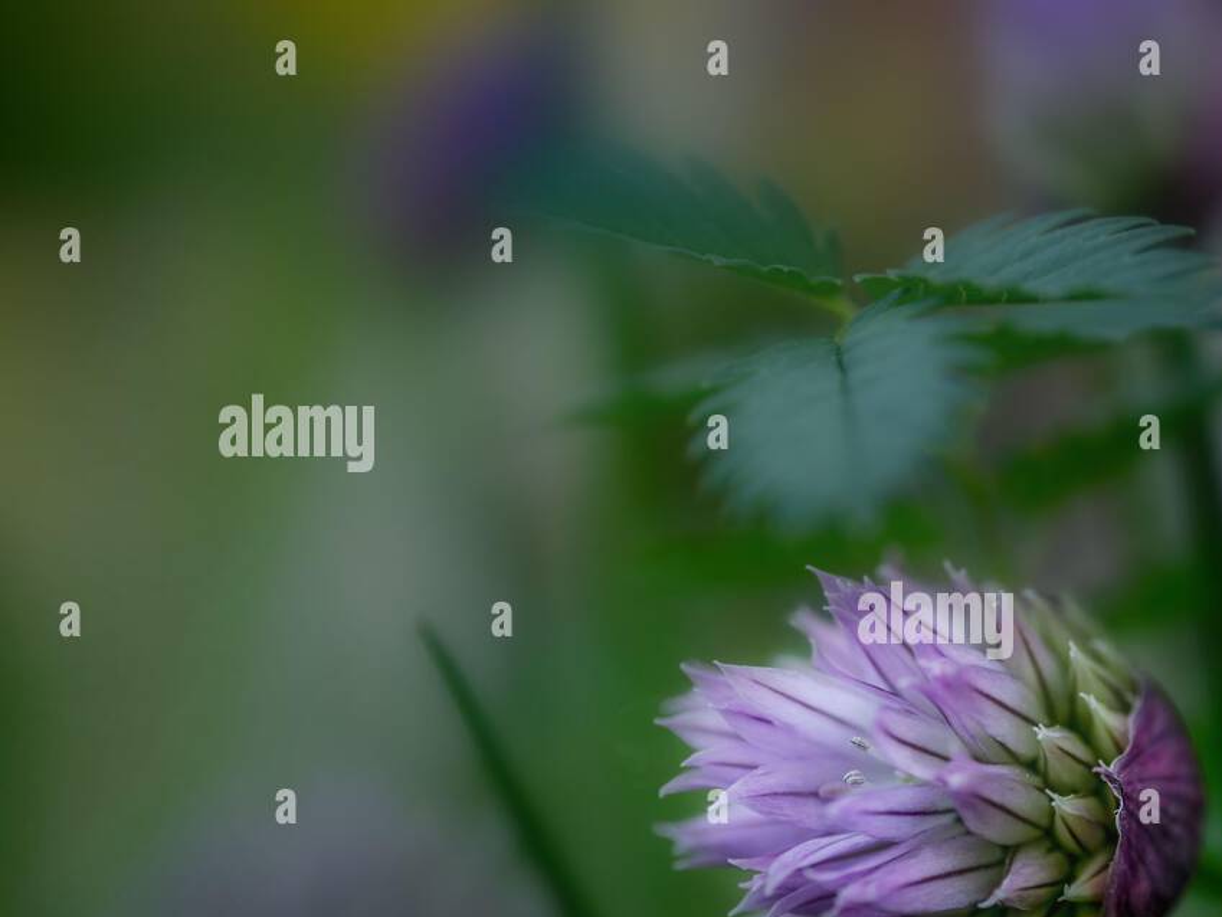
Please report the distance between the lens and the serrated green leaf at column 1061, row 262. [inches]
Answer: The camera is 6.2 inches from the serrated green leaf at column 1061, row 262.
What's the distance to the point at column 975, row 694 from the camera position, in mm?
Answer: The camera is 167 millimeters from the point at column 975, row 694.
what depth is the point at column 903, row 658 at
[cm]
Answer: 16.8 centimeters from the camera.
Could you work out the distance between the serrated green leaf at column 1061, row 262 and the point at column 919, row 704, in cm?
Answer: My estimate is 3.1 centimeters.
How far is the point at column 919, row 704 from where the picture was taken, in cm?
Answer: Depth: 16.8 centimeters.
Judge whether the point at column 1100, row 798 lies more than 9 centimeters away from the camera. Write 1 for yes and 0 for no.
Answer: 1
